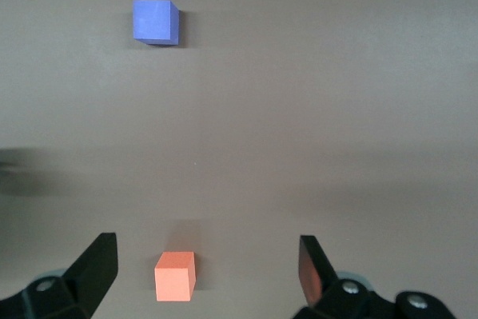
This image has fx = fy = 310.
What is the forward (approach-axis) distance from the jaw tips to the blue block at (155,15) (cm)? 34.5 cm
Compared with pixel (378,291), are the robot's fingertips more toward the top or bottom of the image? top
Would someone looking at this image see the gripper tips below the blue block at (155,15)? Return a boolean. true
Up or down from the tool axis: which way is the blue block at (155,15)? up
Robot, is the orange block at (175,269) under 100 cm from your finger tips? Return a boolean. true
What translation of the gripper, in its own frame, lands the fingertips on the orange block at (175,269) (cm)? left 8.5 cm, then down 23.1 cm, then forward 35.6 cm
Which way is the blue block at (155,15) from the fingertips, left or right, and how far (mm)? left 105 mm
